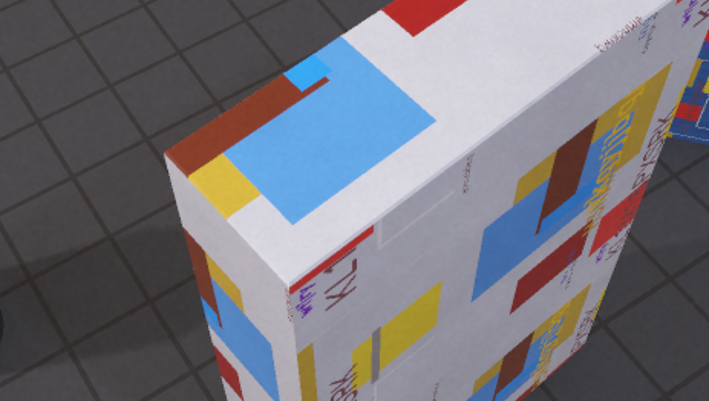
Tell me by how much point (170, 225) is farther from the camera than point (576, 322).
Looks like 9.1 centimeters.
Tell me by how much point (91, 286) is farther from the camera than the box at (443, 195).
Looks like 29.8 centimeters.
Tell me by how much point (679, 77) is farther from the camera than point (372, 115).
Looks like 8.0 centimeters.
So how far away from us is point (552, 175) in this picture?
Around 36.1 centimeters.
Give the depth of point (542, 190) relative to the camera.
Roughly 36.5 centimeters.
